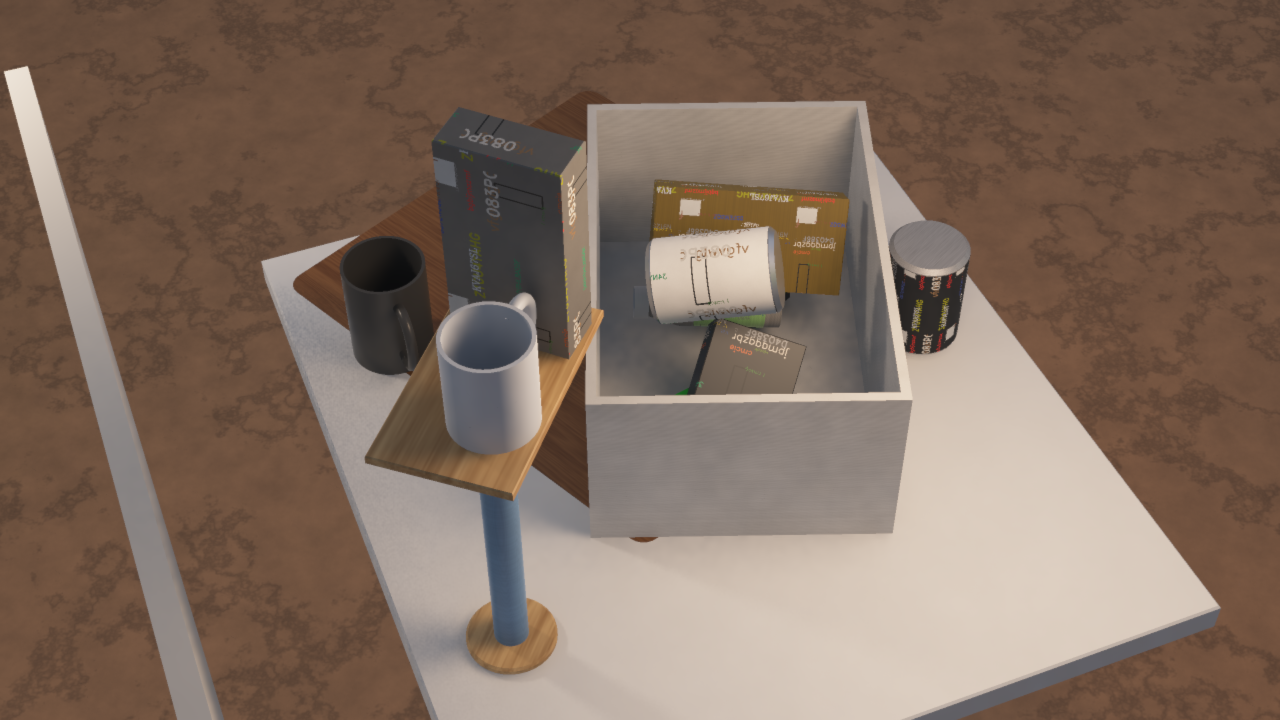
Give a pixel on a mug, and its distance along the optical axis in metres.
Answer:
(492, 395), 1.213 metres

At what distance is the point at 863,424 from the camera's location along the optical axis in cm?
149.7

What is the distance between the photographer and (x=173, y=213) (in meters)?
3.198

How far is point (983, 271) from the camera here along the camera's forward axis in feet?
10.134

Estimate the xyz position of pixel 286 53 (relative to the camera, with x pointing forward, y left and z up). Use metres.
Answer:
(3.511, 0.668, 0.579)

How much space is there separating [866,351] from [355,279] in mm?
476

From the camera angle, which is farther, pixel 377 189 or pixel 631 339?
pixel 377 189

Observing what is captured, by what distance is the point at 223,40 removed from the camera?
11.613 ft

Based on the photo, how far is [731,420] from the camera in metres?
1.491

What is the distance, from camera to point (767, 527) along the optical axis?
159.0 cm

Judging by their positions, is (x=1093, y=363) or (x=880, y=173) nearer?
(x=880, y=173)

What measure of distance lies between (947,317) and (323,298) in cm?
59.8

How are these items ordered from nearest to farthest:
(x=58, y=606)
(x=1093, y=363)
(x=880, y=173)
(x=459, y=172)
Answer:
1. (x=459, y=172)
2. (x=880, y=173)
3. (x=58, y=606)
4. (x=1093, y=363)

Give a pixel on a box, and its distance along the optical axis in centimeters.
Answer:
[745,362], 160.1 centimeters

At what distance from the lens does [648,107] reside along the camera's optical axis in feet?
5.688

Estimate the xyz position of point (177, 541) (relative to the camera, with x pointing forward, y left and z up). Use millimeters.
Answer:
(2702, 673, -264)

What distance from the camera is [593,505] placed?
156.5 cm

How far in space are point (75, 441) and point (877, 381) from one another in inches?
63.91

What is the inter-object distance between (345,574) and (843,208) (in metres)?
1.246
